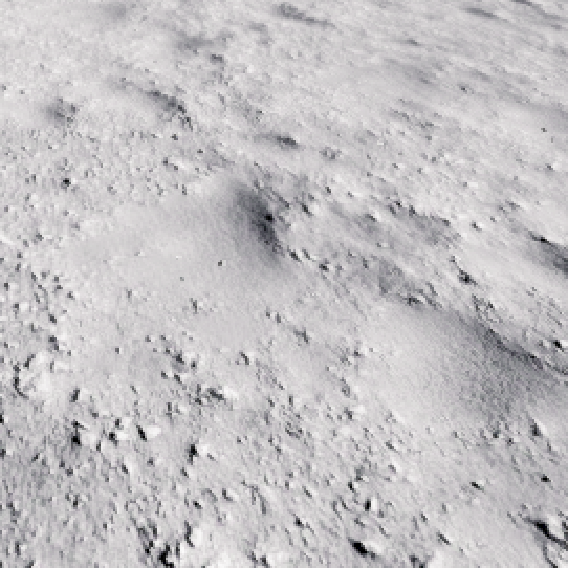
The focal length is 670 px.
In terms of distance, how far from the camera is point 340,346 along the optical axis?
3.69m

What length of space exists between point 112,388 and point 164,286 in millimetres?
822

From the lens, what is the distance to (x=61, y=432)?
2.96 metres

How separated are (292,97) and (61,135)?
2485 millimetres

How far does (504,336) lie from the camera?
3997mm

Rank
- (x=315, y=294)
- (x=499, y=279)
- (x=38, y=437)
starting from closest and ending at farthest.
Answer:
1. (x=38, y=437)
2. (x=315, y=294)
3. (x=499, y=279)

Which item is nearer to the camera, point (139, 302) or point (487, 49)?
point (139, 302)

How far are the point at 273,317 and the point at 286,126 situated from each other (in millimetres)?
2771

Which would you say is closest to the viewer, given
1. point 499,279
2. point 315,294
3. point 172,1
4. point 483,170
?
point 315,294

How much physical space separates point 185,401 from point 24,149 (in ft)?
9.35

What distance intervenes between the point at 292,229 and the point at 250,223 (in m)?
0.28

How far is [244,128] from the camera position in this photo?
590 centimetres

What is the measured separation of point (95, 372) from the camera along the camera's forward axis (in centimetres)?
327

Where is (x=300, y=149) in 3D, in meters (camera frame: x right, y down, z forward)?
(0.12, -1.14, 5.68)

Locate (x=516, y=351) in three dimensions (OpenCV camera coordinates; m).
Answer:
(1.15, 0.30, 3.91)

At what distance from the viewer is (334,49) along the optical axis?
27.5 ft

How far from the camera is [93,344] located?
3404 millimetres

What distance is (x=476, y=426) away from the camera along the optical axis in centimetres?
342

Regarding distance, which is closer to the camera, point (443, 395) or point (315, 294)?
point (443, 395)

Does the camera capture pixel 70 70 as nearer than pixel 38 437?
No

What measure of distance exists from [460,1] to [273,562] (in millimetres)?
11295

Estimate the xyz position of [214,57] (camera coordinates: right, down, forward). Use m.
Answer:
(-0.79, -2.64, 7.56)

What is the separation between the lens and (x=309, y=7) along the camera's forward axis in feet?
33.9
